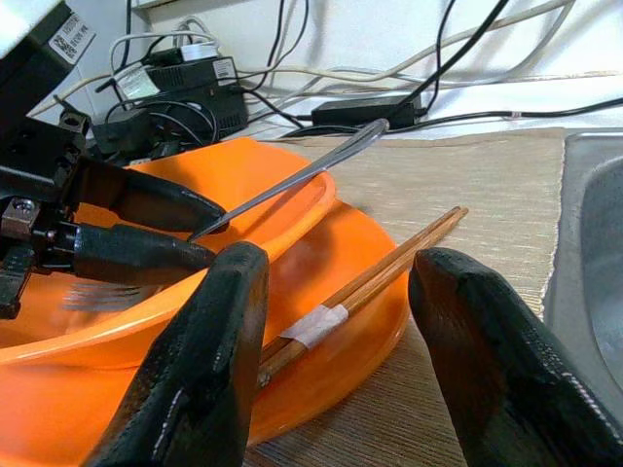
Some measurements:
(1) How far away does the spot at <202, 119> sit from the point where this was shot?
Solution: Approximately 53.1 cm
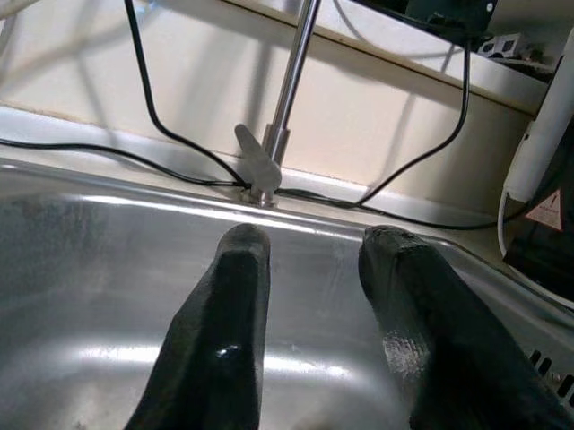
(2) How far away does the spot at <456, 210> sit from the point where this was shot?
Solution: Approximately 55.6 cm
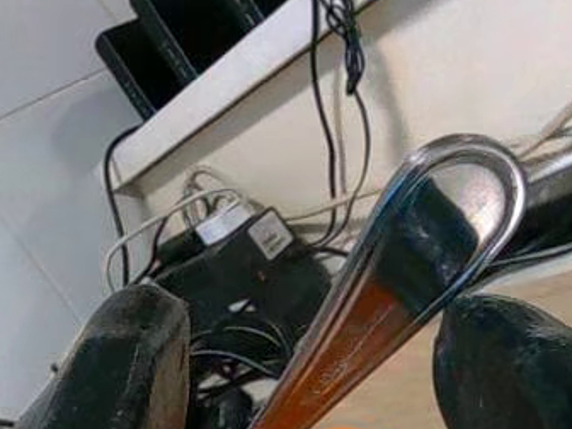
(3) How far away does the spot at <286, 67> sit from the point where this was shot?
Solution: Approximately 58.8 cm
